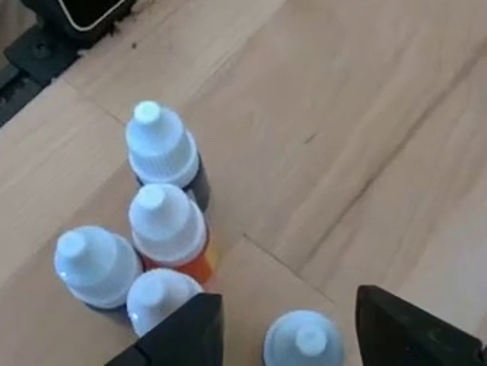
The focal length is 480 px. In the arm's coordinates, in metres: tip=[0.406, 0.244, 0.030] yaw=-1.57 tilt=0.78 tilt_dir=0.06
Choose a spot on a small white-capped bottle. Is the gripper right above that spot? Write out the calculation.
Small white-capped bottle: at (304, 344)
Where the gripper would land: (291, 303)
Gap right in the image ~ 0.002 m
Gap up in the image ~ -0.012 m
Image right, in the arm's axes = (cos(yaw), sin(yaw)) = (cos(-1.57), sin(-1.57)) = (0.001, -1.000)
Image up, in the arm's axes = (-sin(yaw), cos(yaw)) = (1.000, 0.001)
Move = gap right * image right + gap up * image up = 0.002 * (0.001, -1.000) + (-0.012) * (1.000, 0.001) = (-0.012, -0.002) m
Goal = tip + move = (0.406, 0.244) + (-0.012, -0.002) = (0.394, 0.242) m
Length of the move = sqrt((-0.012)**2 + (-0.002)**2) = 0.012 m
Lined up (within 0.02 m)? 0.012 < 0.02, so yes
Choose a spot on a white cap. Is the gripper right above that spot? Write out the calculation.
White cap: at (99, 269)
Where the gripper would land: (291, 303)
Gap right in the image ~ -0.041 m
Gap up in the image ~ 0.005 m
Image right, in the arm's axes = (cos(yaw), sin(yaw)) = (cos(-1.57), sin(-1.57)) = (0.001, -1.000)
Image up, in the arm's axes = (-sin(yaw), cos(yaw)) = (1.000, 0.001)
Move = gap right * image right + gap up * image up = -0.041 * (0.001, -1.000) + 0.005 * (1.000, 0.001) = (0.005, 0.041) m
Goal = tip + move = (0.406, 0.244) + (0.005, 0.041) = (0.411, 0.285) m
Length of the move = sqrt(0.005**2 + 0.041**2) = 0.041 m
Lined up (within 0.02 m)? 0.041 >= 0.02, so no
